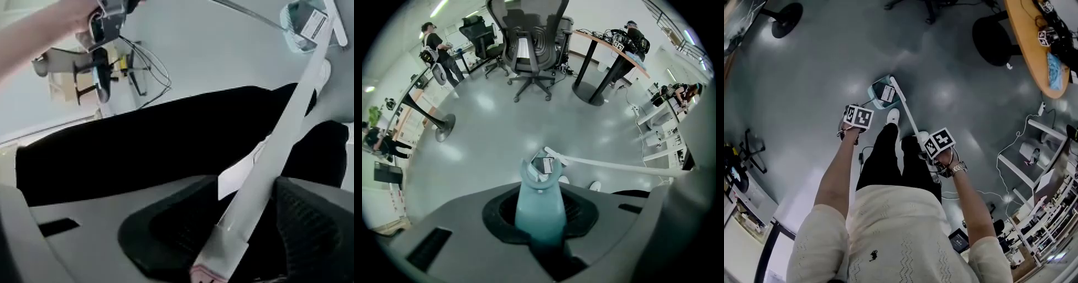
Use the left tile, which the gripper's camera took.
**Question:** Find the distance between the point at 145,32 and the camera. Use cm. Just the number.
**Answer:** 187

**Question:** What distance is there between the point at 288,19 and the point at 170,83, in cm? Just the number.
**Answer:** 133

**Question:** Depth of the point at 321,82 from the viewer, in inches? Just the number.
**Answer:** 20

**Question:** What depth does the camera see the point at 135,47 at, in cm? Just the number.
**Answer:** 225

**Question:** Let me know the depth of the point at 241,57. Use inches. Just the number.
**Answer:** 34

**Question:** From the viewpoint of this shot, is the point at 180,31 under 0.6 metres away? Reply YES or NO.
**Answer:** NO

